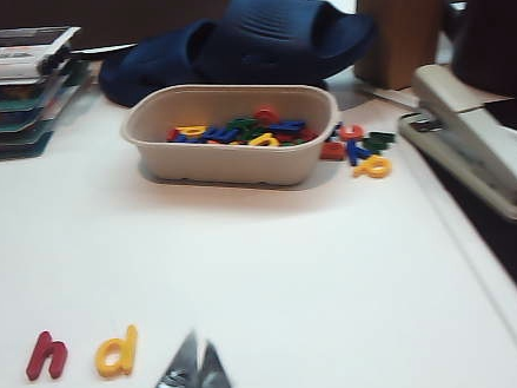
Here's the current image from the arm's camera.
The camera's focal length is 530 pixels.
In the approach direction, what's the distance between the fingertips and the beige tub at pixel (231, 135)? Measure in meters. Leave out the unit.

0.377

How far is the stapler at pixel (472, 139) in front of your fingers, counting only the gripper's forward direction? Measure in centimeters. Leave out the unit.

30.3

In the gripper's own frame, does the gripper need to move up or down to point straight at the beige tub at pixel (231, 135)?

down

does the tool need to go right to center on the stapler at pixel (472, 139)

yes

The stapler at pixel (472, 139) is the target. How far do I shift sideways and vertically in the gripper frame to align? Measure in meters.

0.178 right, 0.132 down

